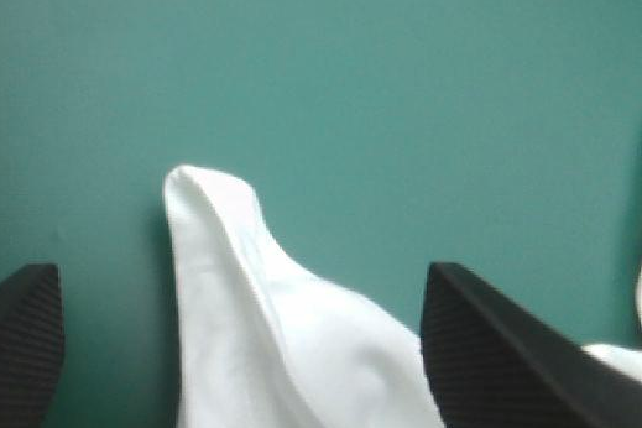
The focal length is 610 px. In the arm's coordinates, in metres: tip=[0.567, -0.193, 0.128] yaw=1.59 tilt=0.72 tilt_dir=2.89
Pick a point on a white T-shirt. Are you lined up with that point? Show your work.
White T-shirt: at (259, 361)
Going straight down, the gripper lands at: (212, 318)
Gap right in the picture ≈ 0.012 m
Gap up in the picture ≈ -0.011 m
Picture right, in the arm's axes = (cos(yaw), sin(yaw)) = (cos(1.59), sin(1.59)) = (-0.019, 1.000)
Picture up, in the arm's axes = (-sin(yaw), cos(yaw)) = (-1.000, -0.019)
Move = gap right * picture right + gap up * picture up = 0.012 * (-0.019, 1.000) + (-0.011) * (-1.000, -0.019) = (0.011, 0.012) m
Target = tip + move = (0.567, -0.193) + (0.011, 0.012) = (0.578, -0.181) m
Distance to move = sqrt(0.011^2 + 0.012^2) = 0.016 m
Lined up (within 0.02 m)? 0.016 < 0.02, so yes
